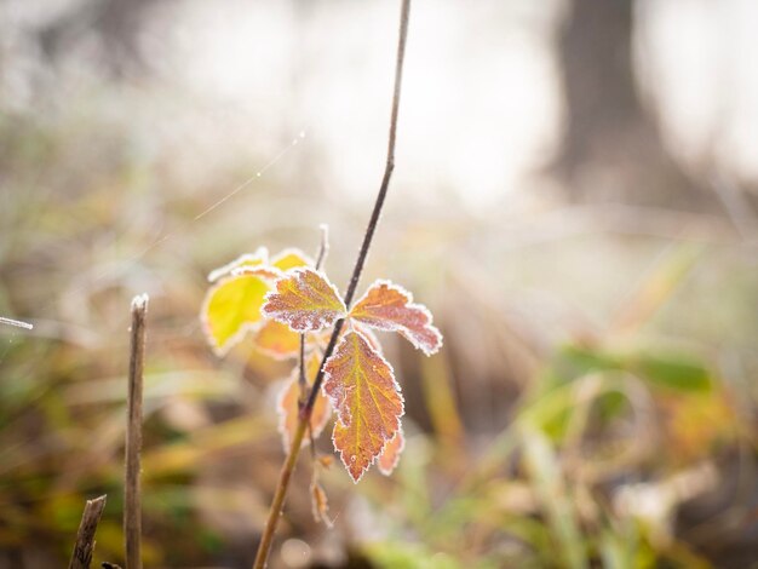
Depth comparison of the spot at pixel column 263, row 334 and the cluster of leaves: the farther is the spot at pixel column 263, row 334.
The spot at pixel column 365, row 420 has a depth from the camera of 324 mm.
The actual distance between the spot at pixel column 390, row 397 and the cluster of leaves at column 354, row 355 is close to 18 mm.
